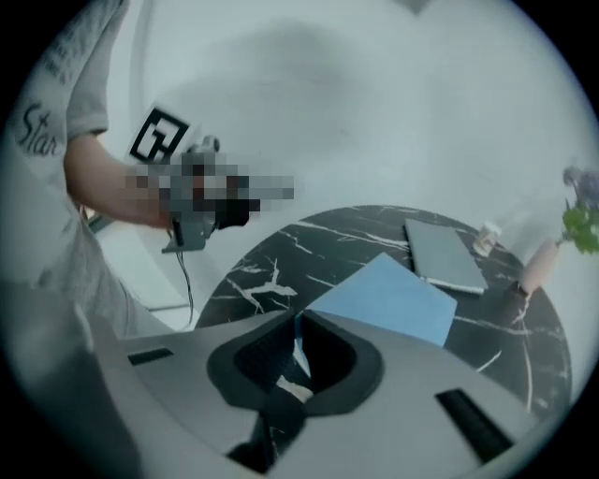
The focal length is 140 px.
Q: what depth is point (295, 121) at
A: The depth is 29.4 cm.
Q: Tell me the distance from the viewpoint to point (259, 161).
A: Roughly 32.7 cm.
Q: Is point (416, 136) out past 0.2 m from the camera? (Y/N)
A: Y
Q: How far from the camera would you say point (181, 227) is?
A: Roughly 13.5 cm from the viewpoint.
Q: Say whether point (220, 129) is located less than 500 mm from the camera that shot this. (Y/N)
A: Y
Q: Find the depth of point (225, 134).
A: I'd say 26.9 cm.
